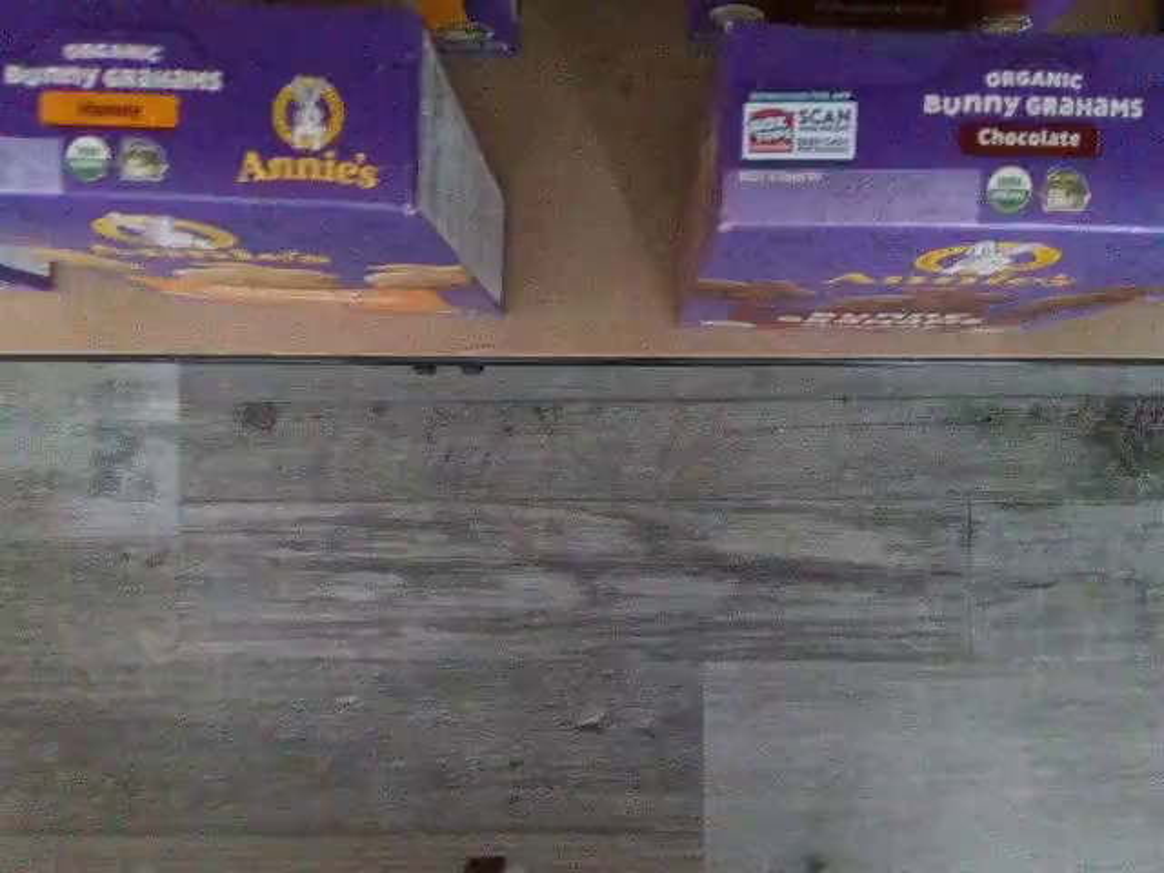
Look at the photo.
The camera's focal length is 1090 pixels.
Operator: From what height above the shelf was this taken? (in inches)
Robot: 17.8
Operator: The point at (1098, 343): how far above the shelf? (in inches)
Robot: 0.0
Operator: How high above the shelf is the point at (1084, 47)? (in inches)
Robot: 8.0
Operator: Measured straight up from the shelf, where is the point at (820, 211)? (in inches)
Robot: 8.0
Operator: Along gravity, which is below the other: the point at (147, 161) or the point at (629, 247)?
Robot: point at (629, 247)
